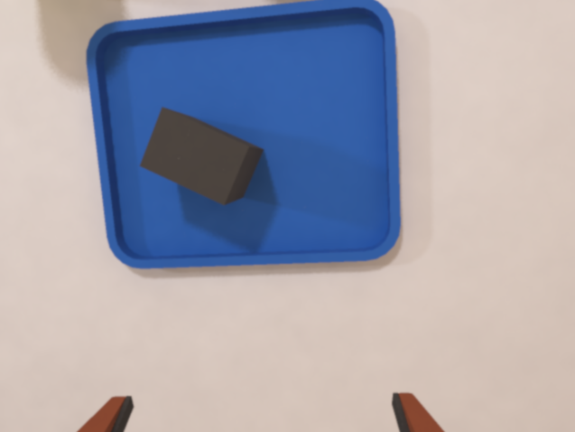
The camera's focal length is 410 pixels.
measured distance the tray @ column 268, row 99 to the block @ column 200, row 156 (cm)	8.8
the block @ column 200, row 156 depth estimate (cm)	28.7
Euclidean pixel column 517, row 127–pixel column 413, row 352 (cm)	20.3
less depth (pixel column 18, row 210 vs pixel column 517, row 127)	pixel column 517, row 127
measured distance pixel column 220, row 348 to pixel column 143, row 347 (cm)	7.4
